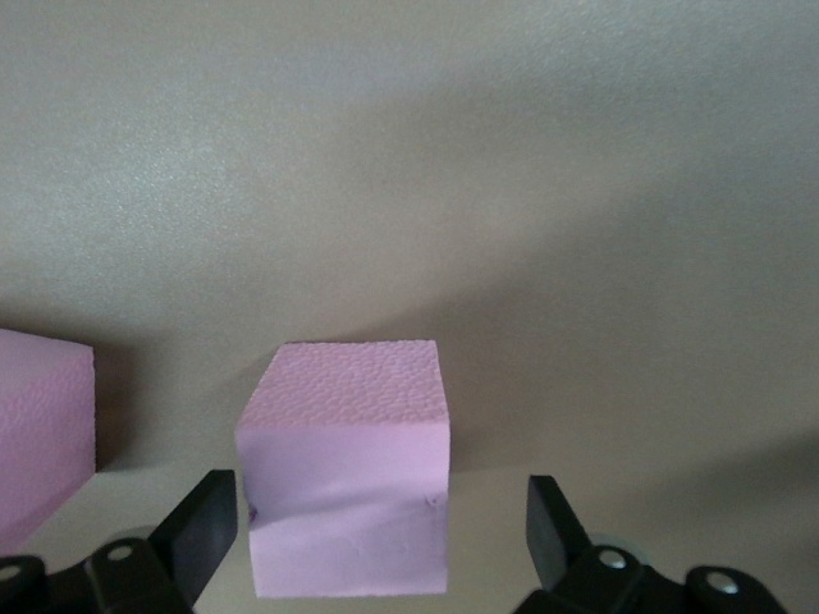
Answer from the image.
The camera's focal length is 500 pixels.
- the pink block seen at x=344, y=471 left-right offset (cm; use signs: + is right): -0.9
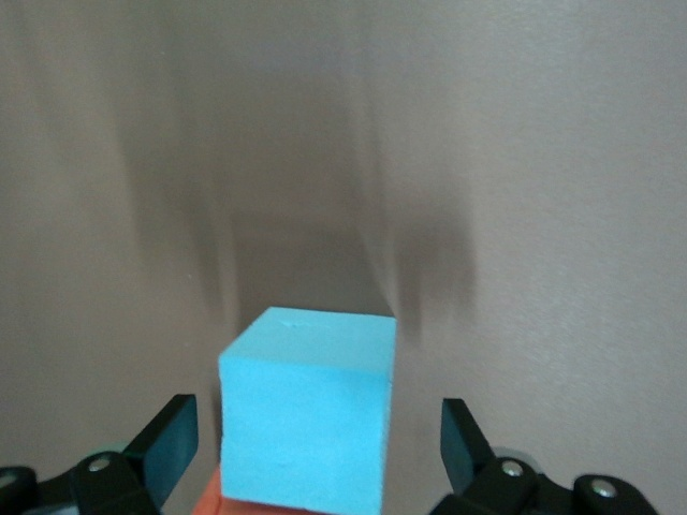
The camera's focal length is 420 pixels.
- the light blue block seen at x=306, y=424 left-right offset (cm; count right as positive): -0.3
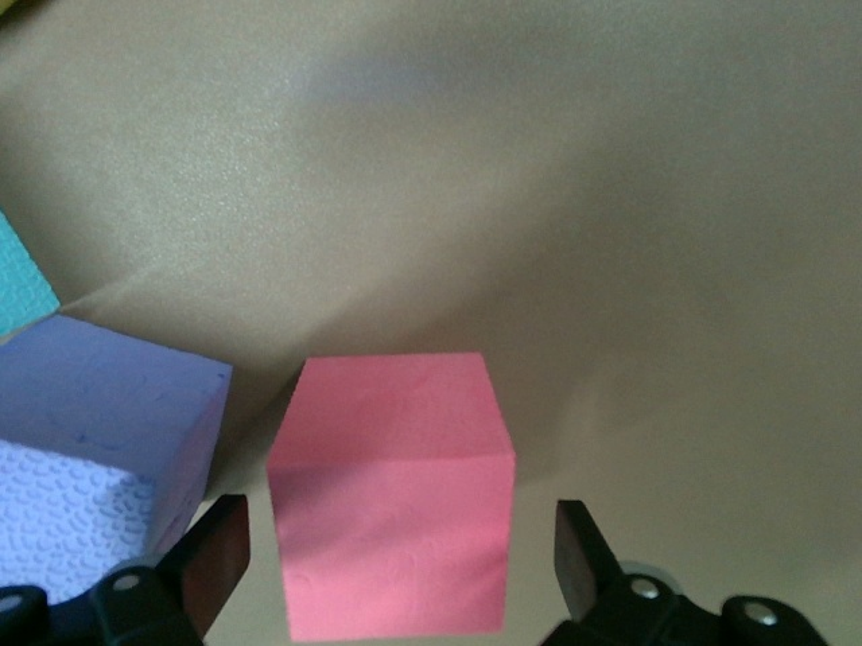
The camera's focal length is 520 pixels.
- the purple block seen at x=101, y=446 left-right offset (cm; count right as positive): -7.0
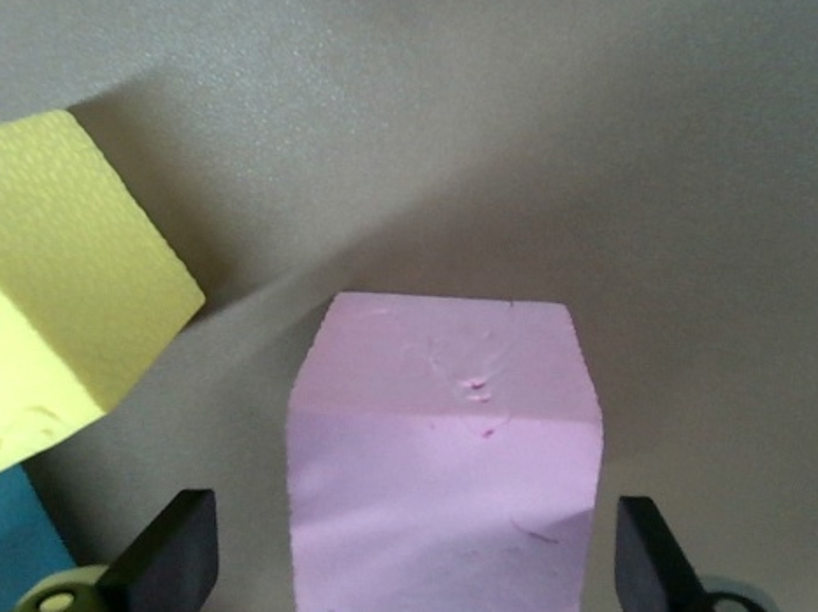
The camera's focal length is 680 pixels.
- the pale pink block seen at x=441, y=470 left-right offset (cm; count right as positive): 0.7
